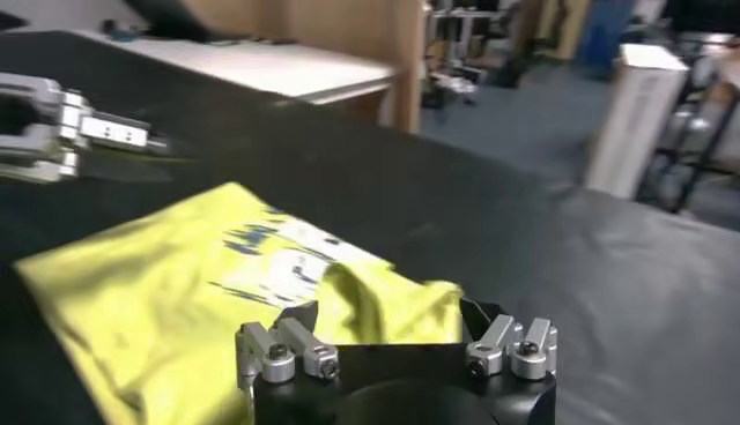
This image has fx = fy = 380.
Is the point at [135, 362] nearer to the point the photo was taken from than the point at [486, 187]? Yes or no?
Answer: yes
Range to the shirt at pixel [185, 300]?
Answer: 26.6 centimeters
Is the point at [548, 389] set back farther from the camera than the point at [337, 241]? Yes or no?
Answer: no
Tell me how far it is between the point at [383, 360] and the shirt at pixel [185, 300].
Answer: 17.5 centimeters
